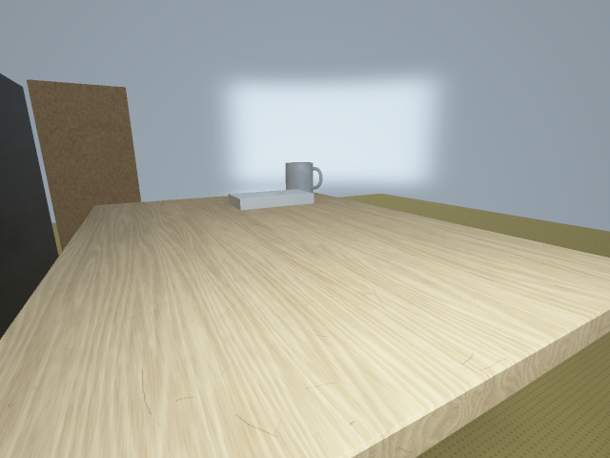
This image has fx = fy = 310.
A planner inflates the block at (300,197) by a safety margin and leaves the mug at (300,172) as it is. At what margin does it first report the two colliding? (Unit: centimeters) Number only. 4.4
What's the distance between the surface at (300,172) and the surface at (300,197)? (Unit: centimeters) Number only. 16.5
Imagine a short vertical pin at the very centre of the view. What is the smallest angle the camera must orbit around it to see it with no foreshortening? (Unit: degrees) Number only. 14
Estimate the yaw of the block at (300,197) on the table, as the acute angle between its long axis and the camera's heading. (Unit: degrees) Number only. 62
